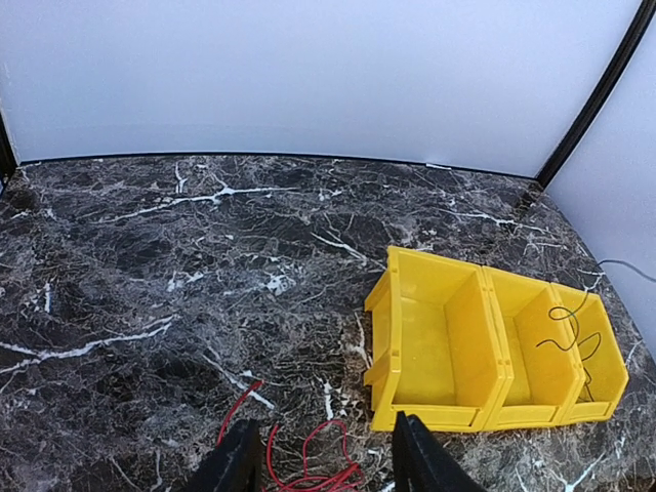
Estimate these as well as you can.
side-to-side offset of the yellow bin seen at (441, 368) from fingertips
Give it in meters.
right by 0.133
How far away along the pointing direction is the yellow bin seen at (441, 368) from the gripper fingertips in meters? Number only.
0.216
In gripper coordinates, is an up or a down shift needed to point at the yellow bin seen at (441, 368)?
down
